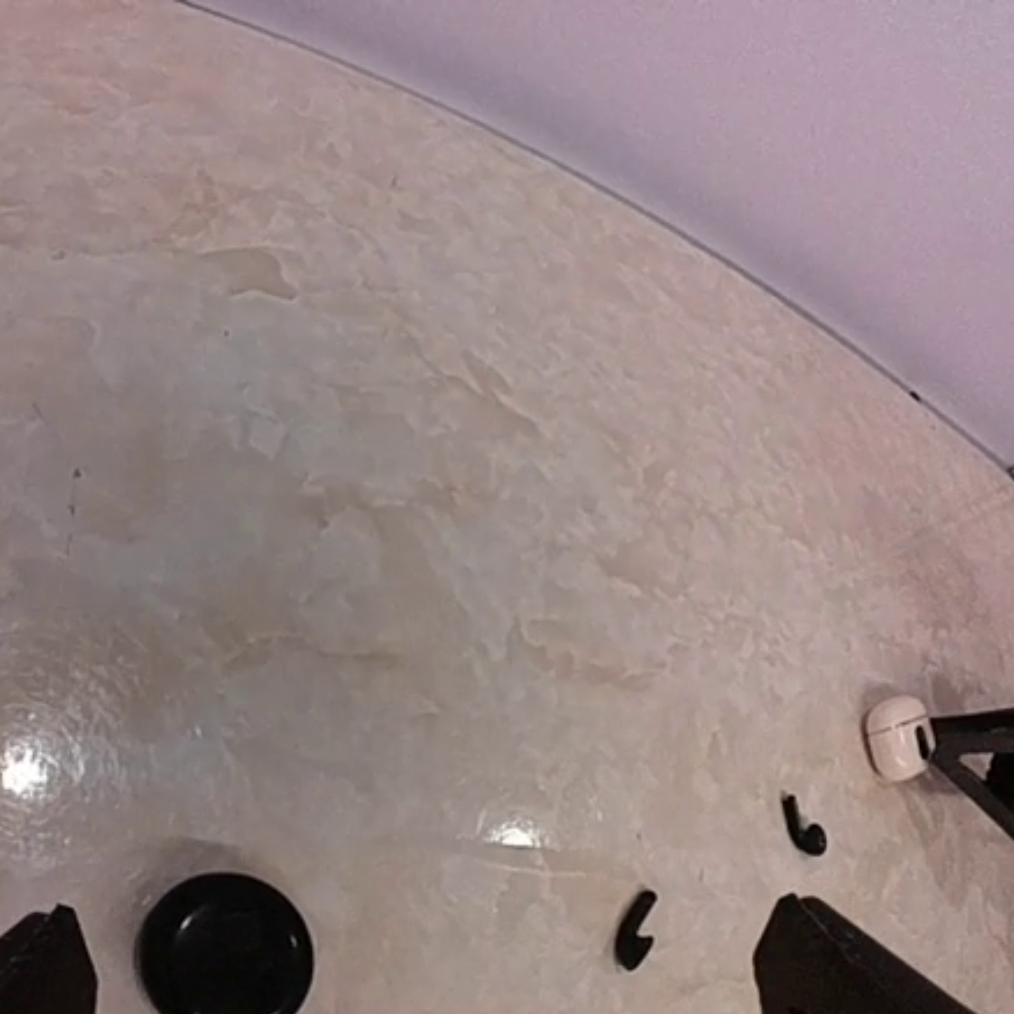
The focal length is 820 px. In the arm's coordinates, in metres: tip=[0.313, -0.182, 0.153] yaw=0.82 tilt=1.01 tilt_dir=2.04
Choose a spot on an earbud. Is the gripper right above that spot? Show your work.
Earbud: pixel (809, 839)
Going straight down, the gripper lands at: (190, 943)
Error right in the image ≈ 0.277 m
Error up in the image ≈ 0.033 m
Image right, in the arm's axes = (cos(yaw), sin(yaw)) = (cos(0.82), sin(0.82)) = (0.682, 0.731)
Image up, in the arm's axes = (-sin(yaw), cos(yaw)) = (-0.731, 0.682)
Move = error right · image right + error up · image up = 0.277 · (0.682, 0.731) + 0.033 · (-0.731, 0.682) = (0.165, 0.225) m
Target = tip + move = (0.313, -0.182) + (0.165, 0.225) = (0.478, 0.043) m
Length of the move = √(0.165² + 0.225²) = 0.279 m
Lined up (within 0.02 m)? 0.279 ≥ 0.02, so no
